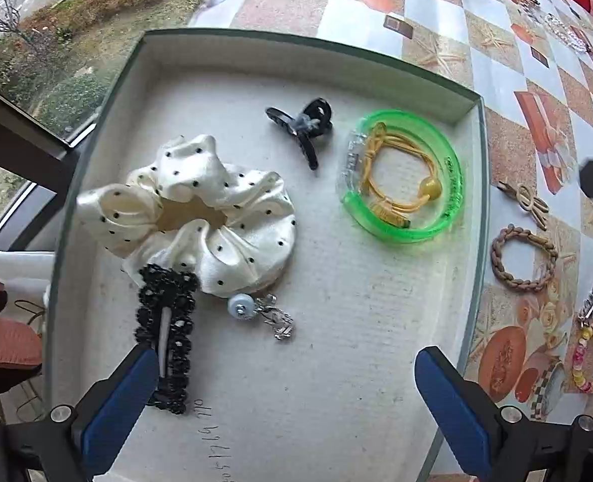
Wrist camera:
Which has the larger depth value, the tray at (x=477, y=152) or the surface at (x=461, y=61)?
the surface at (x=461, y=61)
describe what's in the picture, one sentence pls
A gripper is over a shallow box holding a polka-dot scrunchie, a beaded black hair clip, a small black claw clip, a green ring-shaped item with a tan band, and a small charm, on a patterned tablecloth with more accessories to the right.
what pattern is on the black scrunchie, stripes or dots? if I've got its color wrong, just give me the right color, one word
White
